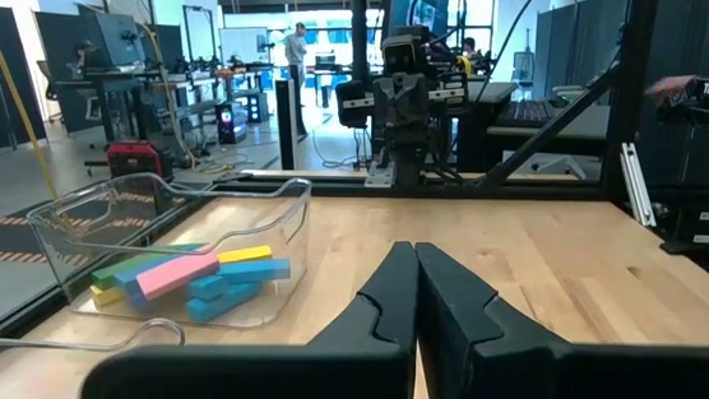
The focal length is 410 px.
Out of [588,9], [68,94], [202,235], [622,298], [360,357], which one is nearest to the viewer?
[360,357]

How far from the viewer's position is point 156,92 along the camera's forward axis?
14.369 ft

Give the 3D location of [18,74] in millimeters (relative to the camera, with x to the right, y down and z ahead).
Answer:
(-3563, -1328, 4501)

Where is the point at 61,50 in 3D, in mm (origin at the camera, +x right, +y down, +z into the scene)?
(-3209, -1639, 4630)

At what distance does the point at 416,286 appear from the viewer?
8.1 cm

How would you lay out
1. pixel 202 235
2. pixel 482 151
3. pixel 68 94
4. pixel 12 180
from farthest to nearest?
pixel 68 94, pixel 12 180, pixel 482 151, pixel 202 235

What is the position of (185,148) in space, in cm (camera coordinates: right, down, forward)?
(-174.0, -52.7, 433.5)

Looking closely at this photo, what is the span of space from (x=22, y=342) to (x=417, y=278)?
18.09 inches

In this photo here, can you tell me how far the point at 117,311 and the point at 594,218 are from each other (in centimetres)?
66.8

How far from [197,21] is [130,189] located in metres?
5.04

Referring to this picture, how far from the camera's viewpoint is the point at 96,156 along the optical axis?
4.68 m

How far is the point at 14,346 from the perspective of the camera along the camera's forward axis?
39.3 centimetres

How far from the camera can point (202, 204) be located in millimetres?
754

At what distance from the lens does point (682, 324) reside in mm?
381

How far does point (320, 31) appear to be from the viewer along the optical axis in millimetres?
4835

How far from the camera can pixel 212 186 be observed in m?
0.80

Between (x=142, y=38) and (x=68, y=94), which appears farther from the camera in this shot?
(x=68, y=94)

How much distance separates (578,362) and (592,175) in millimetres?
918

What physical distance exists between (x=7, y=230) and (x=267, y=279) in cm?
341.7

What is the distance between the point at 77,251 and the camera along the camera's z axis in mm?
460

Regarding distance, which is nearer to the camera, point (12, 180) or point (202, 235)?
point (202, 235)

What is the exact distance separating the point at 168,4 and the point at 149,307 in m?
5.31

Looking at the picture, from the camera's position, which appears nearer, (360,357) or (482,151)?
(360,357)
